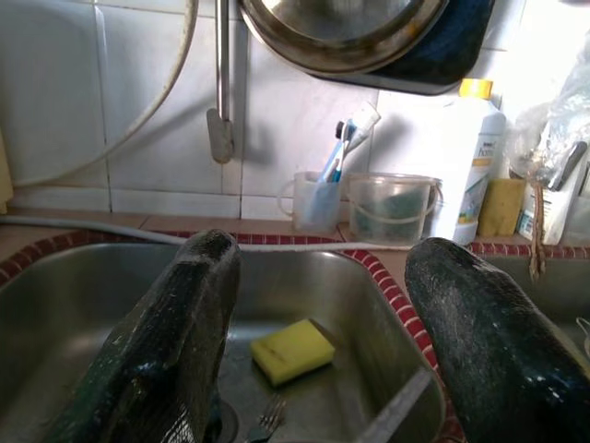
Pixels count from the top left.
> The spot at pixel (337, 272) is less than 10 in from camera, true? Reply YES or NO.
NO
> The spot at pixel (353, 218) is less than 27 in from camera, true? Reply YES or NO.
YES
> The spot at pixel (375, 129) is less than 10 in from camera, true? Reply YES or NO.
NO
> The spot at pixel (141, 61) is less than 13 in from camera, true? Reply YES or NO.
NO
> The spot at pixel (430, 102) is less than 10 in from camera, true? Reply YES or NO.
NO
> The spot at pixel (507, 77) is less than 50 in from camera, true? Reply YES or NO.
YES
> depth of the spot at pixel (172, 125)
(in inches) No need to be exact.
21 in
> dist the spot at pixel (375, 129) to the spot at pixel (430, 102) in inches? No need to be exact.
4 in
